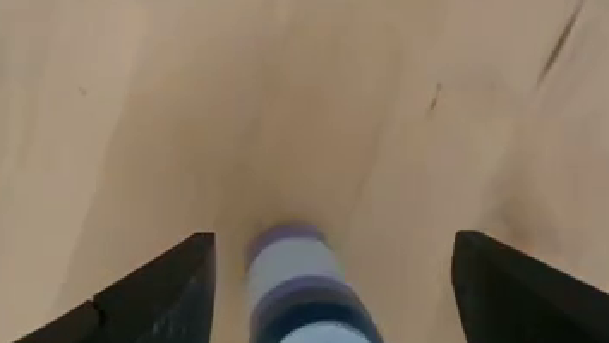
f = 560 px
Depth reading at the upright violet bottle at pixel (304, 342)?
Answer: 12.7 cm
Can you tell how far the spot at (402, 119) is from the camera?
Answer: 21.6 cm
So is the spot at (400, 306) further from the camera than 50 cm, would you say? Write 1 for yes and 0 for no.
Answer: 0
